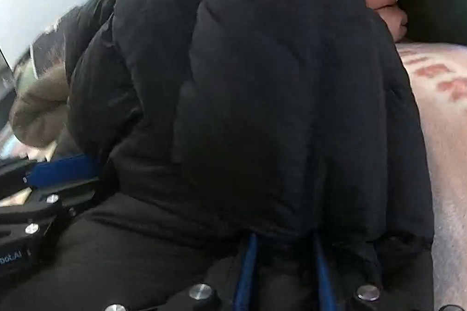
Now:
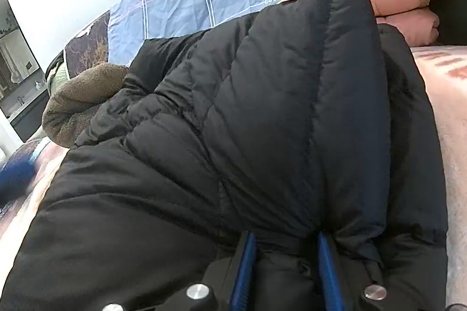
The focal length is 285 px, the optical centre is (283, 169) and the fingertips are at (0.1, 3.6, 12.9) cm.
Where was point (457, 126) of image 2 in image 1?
[424, 126]
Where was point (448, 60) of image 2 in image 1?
[415, 59]
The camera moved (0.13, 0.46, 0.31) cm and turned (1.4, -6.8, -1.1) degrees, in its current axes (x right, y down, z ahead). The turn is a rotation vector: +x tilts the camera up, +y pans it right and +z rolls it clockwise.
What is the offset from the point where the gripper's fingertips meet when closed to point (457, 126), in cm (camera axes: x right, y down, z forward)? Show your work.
In image 1: (424, 126)
Lens distortion: too large to triangulate
Depth by eye ~ 13.7 cm
Right of the camera ~ 9.7 cm
Down from the camera ~ -2.4 cm
From the fingertips = (right, down, depth) - fingertips = (9.7, -2.4, 13.7) - (0.1, 3.6, 12.9) = (9.6, -6.0, 0.8) cm
Is that point where the fingertips would close? no
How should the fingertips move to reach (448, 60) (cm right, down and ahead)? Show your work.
In image 1: (415, 59)
Lens distortion: too large to triangulate
Depth by eye ~ 19.6 cm
Right of the camera ~ 13.7 cm
Down from the camera ~ -9.1 cm
From the fingertips = (right, down, depth) - fingertips = (13.7, -9.1, 19.6) - (0.1, 3.6, 12.9) = (13.6, -12.7, 6.7) cm
Is that point where the fingertips would close? no
